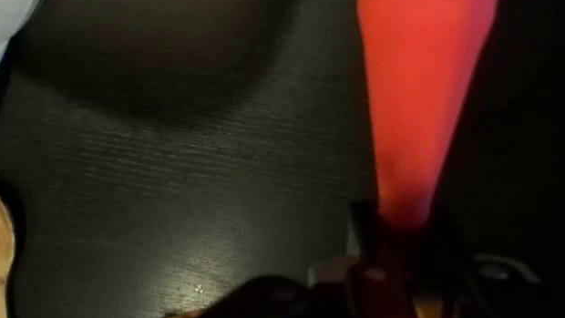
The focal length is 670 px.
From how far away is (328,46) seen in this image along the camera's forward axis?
42.5 cm

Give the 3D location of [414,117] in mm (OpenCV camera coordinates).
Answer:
(28, -9, 143)

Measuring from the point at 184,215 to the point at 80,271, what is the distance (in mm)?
111

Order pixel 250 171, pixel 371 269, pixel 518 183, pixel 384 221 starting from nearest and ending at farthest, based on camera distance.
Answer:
pixel 371 269 → pixel 384 221 → pixel 518 183 → pixel 250 171

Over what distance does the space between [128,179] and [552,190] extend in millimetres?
293

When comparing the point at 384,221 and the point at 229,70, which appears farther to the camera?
the point at 229,70

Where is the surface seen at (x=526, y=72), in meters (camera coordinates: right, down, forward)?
(0.145, -0.052, 0.400)

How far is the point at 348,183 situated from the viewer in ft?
1.489

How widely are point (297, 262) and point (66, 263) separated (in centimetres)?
19.1

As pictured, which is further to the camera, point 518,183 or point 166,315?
point 166,315

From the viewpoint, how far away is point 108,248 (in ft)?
1.709

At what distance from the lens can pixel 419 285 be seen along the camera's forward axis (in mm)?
160

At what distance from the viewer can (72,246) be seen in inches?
20.80

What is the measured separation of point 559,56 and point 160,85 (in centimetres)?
25.5

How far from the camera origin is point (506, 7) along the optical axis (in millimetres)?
391

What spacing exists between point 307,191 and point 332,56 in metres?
0.097

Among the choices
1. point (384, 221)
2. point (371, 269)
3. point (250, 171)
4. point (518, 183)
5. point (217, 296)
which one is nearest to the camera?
point (371, 269)

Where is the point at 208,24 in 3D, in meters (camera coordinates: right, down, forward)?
(-0.048, -0.088, 0.436)

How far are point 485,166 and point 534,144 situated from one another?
32 millimetres

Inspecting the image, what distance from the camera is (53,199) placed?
1.690ft

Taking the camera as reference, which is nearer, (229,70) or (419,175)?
(419,175)

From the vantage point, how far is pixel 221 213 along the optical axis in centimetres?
48.6

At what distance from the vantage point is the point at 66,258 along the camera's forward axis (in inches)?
21.04
